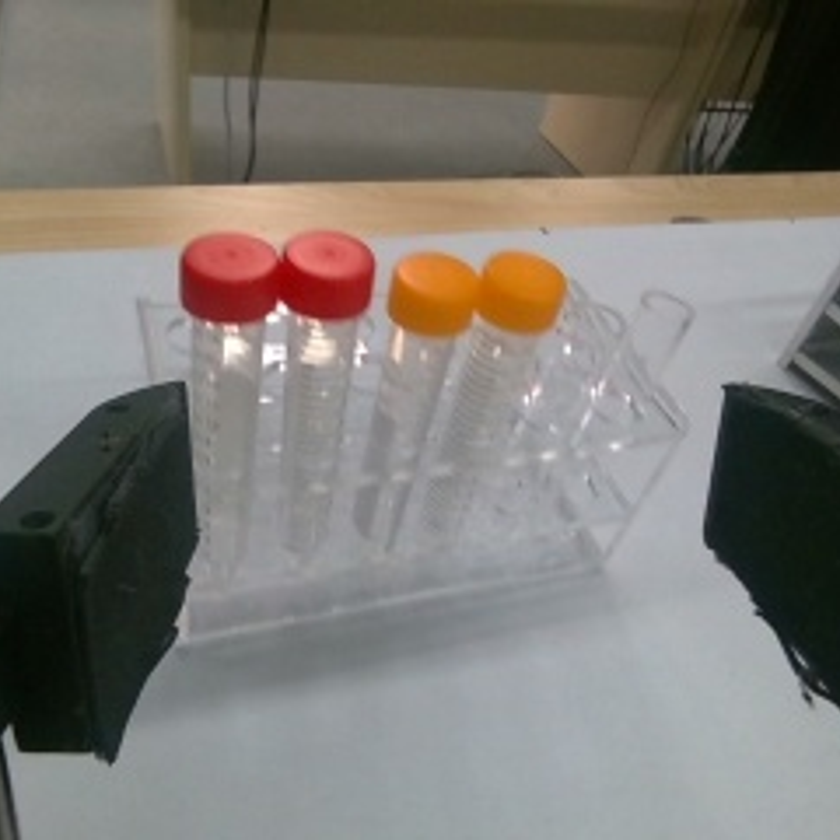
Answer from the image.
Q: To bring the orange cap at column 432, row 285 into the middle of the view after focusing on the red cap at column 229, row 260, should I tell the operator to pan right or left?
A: right
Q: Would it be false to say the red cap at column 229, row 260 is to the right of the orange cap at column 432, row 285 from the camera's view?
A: yes
